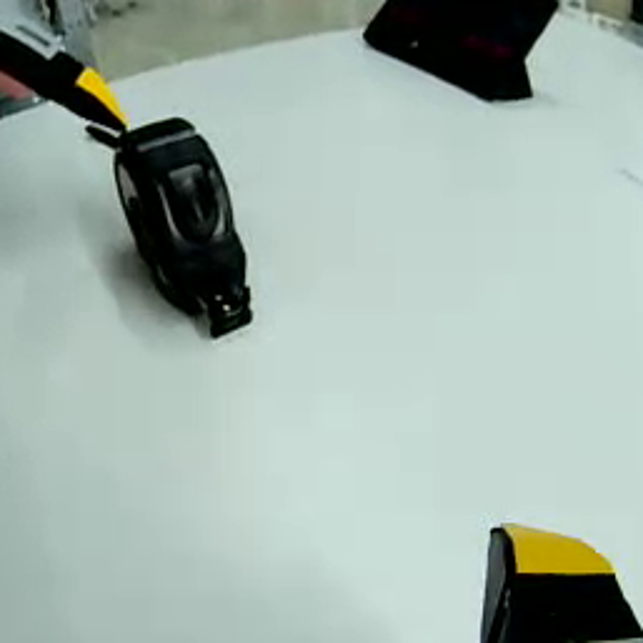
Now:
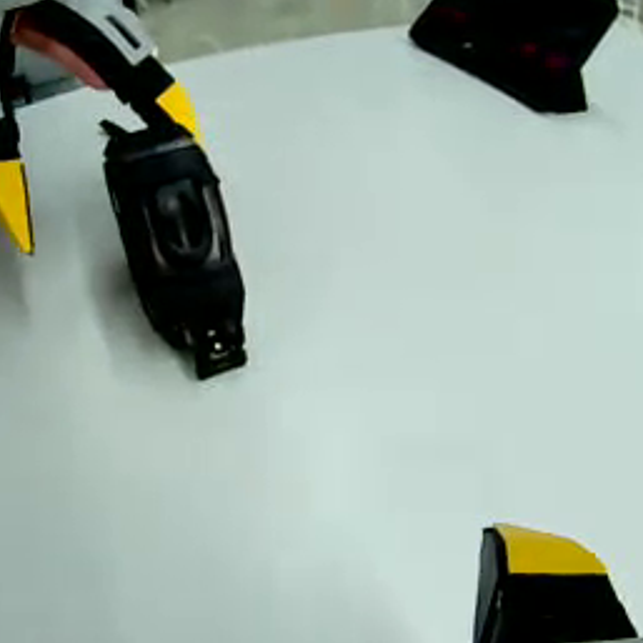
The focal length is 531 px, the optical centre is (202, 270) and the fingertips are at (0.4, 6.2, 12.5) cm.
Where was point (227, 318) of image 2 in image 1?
[232, 283]
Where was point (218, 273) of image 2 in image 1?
[223, 245]
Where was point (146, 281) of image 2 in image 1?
[158, 255]
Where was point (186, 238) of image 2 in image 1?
[200, 213]
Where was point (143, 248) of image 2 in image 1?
[158, 225]
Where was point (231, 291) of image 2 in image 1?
[234, 260]
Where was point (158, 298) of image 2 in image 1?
[171, 270]
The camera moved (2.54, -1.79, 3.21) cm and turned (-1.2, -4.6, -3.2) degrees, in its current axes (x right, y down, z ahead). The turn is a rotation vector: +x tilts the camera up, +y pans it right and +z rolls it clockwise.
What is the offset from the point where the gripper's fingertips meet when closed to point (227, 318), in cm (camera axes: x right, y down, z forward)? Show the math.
Same point in image 1: (232, 283)
Lens distortion: small
Without the rotation = (232, 283) rotated by (1.2, 4.6, 3.2) degrees = (275, 275)
Shift in x = 275 - 227 = 48 px
Pixels from centre = 275 - 202 = 73 px
Depth = (focal length * move right - pixels from centre * move ahead) / shift = (531 * 2.54 - 73 * 3.21) / 48 = (1348.74 - 234.33) / 48 = 1114.41 / 48 = 23.2 cm
Right of the camera = (x - centre x) * depth / focal length = (227 - 202) * 23.2 / 531 = 1.1 cm
Down from the camera = (y - centre y) * depth / focal length = (318 - 270) * 23.2 / 531 = 2.1 cm
Offset = (right, down, depth) - fingertips = (1.1, 2.1, 23.2) - (0.4, 6.2, 12.5) = (0.7, -4.1, 10.7) cm
Is that point where the fingertips would close? no
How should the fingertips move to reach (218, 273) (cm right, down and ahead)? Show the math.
Same point in image 1: (223, 245)
Lens distortion: small
Without the rotation = (223, 245) rotated by (1.2, 4.6, 3.2) degrees = (268, 236)
Shift in x = 268 - 218 = 50 px
Pixels from centre = 268 - 202 = 66 px
Depth = (focal length * move right - pixels from centre * move ahead) / shift = (531 * 2.54 - 66 * 3.21) / 50 = (1348.74 - 211.86) / 50 = 1136.88 / 50 = 22.7 cm
Right of the camera = (x - centre x) * depth / focal length = (218 - 202) * 22.7 / 531 = 0.7 cm
Down from the camera = (y - centre y) * depth / focal length = (273 - 270) * 22.7 / 531 = 0.1 cm
Offset = (right, down, depth) - fingertips = (0.7, 0.1, 22.7) - (0.4, 6.2, 12.5) = (0.3, -6.1, 10.2) cm
Is that point where the fingertips would close? no
